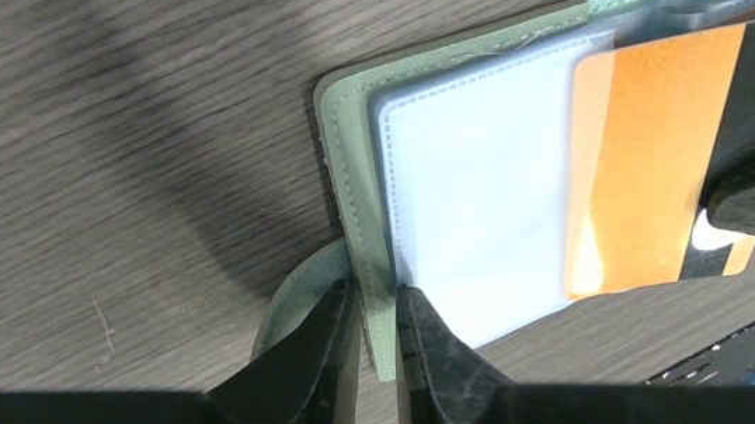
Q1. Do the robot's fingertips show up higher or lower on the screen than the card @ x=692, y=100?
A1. lower

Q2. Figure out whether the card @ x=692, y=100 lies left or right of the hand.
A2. right

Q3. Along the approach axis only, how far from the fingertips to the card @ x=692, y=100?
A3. about 2.6 centimeters

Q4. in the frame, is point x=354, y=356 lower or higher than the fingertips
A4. lower

